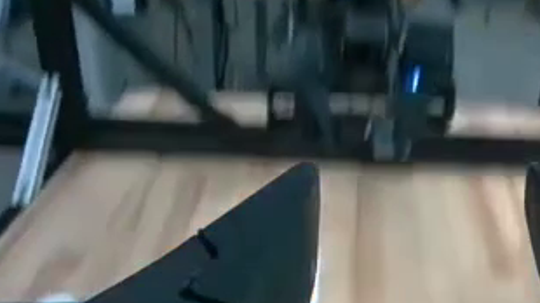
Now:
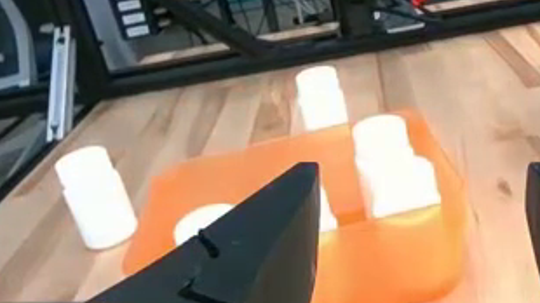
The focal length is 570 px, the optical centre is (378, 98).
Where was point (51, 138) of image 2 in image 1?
[18, 199]
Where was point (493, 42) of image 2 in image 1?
[474, 192]
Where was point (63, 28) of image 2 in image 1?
[52, 74]
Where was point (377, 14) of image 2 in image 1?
[368, 126]
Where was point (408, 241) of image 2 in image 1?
out of view
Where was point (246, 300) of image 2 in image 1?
on the gripper
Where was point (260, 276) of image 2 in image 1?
on the gripper
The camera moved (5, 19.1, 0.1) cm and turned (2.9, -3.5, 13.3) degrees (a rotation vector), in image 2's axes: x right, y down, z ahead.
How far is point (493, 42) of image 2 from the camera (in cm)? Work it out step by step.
Same point in image 1: (474, 192)
Lens distortion: small
Corrected for the turn = (474, 192) rotated by (-2.9, 3.5, -13.3) degrees = (534, 194)
Shift in y = 194 - 42 = 152 px
Pixels from centre = 194 - 98 = 96 px
Depth = (focal length · move down - pixels from centre · move ahead) / shift = (570 · 19.1 - 96 · 0.1) / 152 = (10887 - 9.6) / 152 = 10877.4 / 152 = 71.6 cm
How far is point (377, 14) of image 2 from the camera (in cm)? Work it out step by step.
Same point in image 1: (368, 126)
Lens distortion: small
Corrected for the turn = (368, 126) rotated by (-2.9, 3.5, -13.3) degrees = (413, 152)
Shift in y = 152 - 14 = 138 px
Pixels from centre = 152 - 98 = 54 px
Depth = (focal length · move down - pixels from centre · move ahead) / shift = (570 · 19.1 - 54 · 0.1) / 138 = (10887 - 5.4) / 138 = 10881.6 / 138 = 78.9 cm
